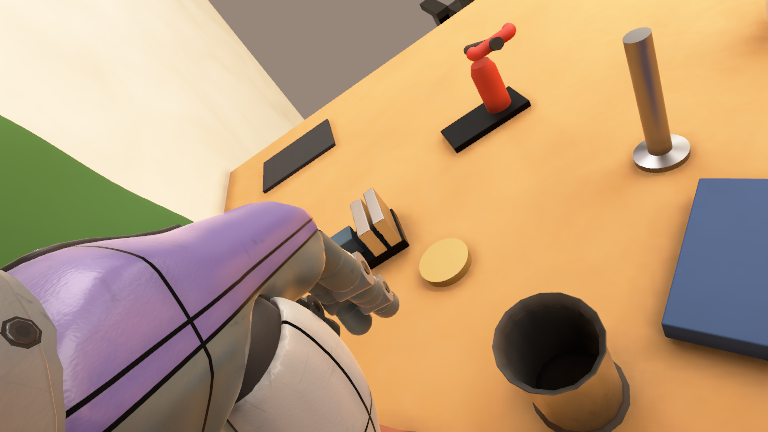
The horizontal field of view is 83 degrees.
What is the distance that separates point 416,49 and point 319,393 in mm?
1220

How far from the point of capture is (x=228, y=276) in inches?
3.18

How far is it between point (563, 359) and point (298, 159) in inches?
32.50

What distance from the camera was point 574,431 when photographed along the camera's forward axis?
0.39 m

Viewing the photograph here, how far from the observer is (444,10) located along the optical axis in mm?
1853

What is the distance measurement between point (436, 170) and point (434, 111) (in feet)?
0.66

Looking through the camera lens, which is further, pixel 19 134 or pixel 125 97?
pixel 125 97

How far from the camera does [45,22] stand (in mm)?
935

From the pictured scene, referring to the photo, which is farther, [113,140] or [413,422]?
[113,140]

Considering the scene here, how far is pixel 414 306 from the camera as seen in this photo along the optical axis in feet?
1.94

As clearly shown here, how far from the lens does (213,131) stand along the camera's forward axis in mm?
1407

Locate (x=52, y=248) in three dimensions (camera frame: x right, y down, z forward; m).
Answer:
(-0.053, 0.005, 0.070)

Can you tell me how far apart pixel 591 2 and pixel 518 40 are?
15.0cm

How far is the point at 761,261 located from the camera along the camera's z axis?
379 mm

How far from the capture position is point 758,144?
0.48 meters

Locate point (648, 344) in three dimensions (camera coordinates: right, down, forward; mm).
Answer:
(248, 120, 407)

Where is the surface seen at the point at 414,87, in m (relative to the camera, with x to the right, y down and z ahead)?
(0.073, -0.309, 1.044)

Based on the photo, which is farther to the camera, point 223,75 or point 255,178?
point 223,75

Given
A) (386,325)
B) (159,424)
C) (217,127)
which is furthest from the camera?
(217,127)

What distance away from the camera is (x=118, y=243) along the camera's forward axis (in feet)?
0.24

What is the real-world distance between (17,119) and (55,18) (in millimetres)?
410

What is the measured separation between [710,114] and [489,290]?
1.154 ft

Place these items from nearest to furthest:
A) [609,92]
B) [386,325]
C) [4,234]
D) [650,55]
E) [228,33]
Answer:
[4,234]
[650,55]
[386,325]
[609,92]
[228,33]
